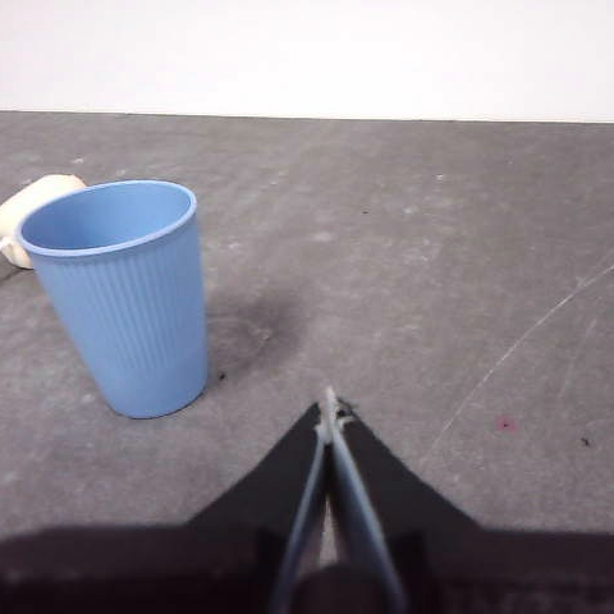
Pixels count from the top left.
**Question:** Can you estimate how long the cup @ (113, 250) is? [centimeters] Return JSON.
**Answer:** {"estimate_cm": 12.3}

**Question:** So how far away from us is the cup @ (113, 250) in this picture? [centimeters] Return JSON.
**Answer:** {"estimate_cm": 24.6}

